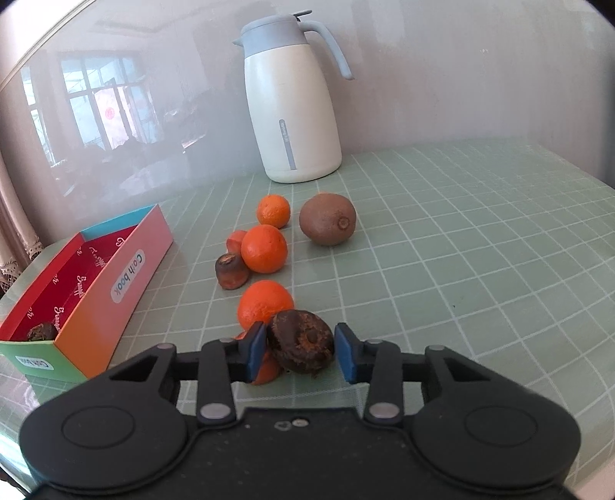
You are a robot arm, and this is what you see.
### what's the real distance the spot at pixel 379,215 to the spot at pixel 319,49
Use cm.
33.1 centimetres

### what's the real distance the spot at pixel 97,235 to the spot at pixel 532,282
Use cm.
51.6 centimetres

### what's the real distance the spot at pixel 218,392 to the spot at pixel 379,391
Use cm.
4.0 centimetres

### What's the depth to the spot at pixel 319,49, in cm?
38.9 centimetres

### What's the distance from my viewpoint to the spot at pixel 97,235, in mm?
346 millimetres

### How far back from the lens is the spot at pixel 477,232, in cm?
23.2 centimetres

